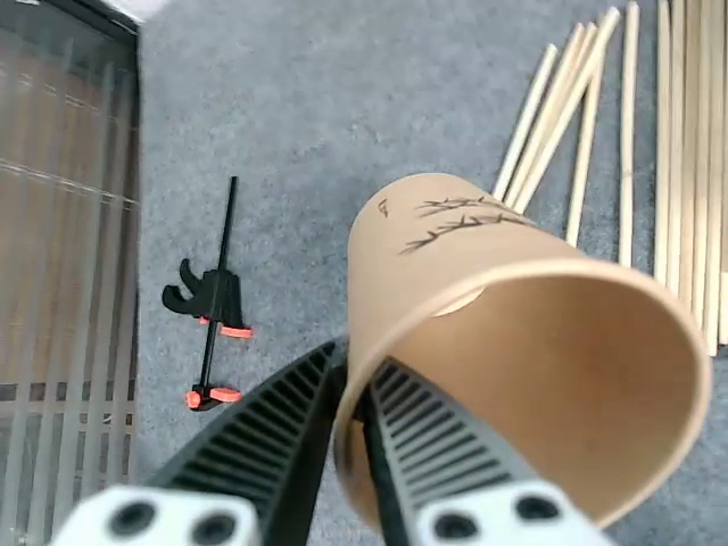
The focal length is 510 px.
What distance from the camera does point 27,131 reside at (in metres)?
0.47

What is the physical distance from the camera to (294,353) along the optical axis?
374 millimetres

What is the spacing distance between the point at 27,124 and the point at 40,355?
8.29 inches

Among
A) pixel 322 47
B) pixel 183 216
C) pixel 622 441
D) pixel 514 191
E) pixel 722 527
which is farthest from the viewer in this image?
pixel 183 216

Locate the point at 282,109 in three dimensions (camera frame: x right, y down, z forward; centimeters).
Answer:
(-6.5, -12.9, 41.1)

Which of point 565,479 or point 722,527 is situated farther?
point 722,527

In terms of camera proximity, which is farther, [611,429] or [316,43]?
[316,43]

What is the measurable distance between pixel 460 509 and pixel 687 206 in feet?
0.79

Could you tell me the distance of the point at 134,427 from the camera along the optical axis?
470mm

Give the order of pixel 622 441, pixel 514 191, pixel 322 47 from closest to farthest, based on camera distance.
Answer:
pixel 622 441, pixel 514 191, pixel 322 47

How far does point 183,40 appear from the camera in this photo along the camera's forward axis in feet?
1.62

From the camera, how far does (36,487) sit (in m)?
0.44

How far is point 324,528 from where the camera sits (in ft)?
1.11

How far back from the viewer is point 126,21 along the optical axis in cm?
52.1

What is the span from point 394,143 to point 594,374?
0.798 feet

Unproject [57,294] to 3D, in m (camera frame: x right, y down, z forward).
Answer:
(-0.280, 0.021, 0.472)

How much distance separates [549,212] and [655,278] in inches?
2.52

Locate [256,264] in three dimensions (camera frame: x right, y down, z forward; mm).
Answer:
(-85, -6, 405)

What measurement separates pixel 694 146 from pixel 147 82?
479mm

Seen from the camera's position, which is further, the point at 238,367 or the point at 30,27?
the point at 30,27

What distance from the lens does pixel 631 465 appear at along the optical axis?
4.90 inches

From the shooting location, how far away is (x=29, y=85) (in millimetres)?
476
